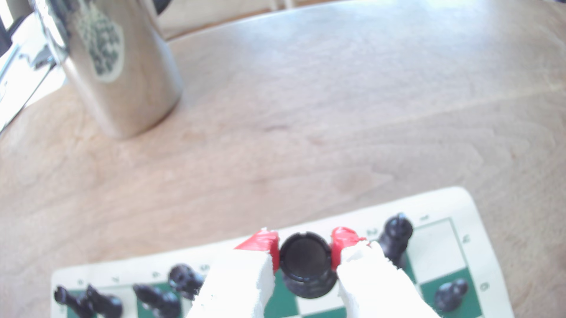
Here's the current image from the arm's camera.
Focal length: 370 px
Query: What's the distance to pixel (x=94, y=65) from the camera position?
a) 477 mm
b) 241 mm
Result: b)
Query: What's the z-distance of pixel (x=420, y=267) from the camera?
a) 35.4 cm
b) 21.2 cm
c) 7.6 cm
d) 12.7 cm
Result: b)
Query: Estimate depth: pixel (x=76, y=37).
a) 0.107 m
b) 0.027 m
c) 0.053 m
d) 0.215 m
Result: d)
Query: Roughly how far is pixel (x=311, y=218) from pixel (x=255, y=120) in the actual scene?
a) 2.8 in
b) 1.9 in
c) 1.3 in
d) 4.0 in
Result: d)
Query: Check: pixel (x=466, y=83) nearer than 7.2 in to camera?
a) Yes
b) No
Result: b)
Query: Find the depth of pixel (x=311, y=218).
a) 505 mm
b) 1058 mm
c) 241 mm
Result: c)
